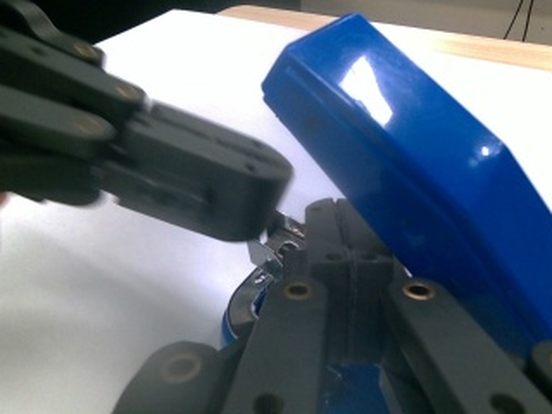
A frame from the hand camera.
- nearer the camera? the surface at (x=200, y=200) or the surface at (x=11, y=128)
- the surface at (x=11, y=128)
- Say the depth of the surface at (x=145, y=64).
- ~33.8 cm
- Need to know how much deeper the surface at (x=514, y=112) is than the surface at (x=521, y=316).
- ~14.9 cm
- What's the additional depth of the surface at (x=31, y=337) compared with the surface at (x=123, y=106)?
- ~5.1 cm
